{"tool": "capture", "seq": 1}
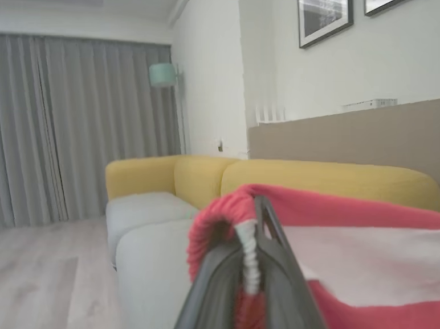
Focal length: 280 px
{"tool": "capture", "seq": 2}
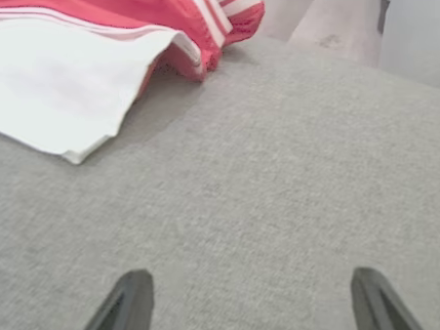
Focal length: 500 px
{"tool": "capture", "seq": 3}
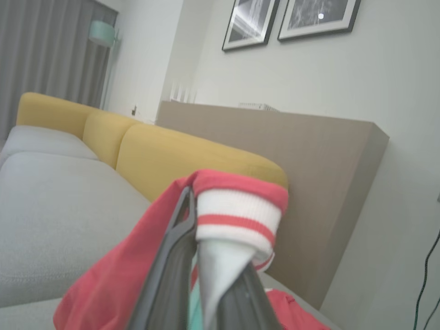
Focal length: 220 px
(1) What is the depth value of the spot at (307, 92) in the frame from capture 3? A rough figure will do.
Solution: approximately 1.3 m
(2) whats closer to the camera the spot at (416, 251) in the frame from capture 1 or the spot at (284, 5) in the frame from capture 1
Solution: the spot at (416, 251) in the frame from capture 1
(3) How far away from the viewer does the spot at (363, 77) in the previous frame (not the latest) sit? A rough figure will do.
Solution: approximately 0.4 m
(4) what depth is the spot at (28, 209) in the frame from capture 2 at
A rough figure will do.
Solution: approximately 0.2 m
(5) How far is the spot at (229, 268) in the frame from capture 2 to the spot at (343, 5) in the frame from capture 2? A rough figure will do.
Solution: approximately 1.9 m
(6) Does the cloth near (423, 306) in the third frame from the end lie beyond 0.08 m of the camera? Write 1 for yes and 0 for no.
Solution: 1
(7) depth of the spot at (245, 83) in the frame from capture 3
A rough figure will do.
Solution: approximately 1.6 m
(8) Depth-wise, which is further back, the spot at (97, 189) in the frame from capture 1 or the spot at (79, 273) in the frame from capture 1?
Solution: the spot at (97, 189) in the frame from capture 1
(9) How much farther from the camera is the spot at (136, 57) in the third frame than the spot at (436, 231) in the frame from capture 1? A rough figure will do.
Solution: 2.3 m
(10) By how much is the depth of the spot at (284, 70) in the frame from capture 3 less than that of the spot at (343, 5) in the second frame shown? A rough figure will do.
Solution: 0.5 m
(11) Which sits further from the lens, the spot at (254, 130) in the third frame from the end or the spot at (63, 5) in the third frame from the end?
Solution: the spot at (63, 5) in the third frame from the end
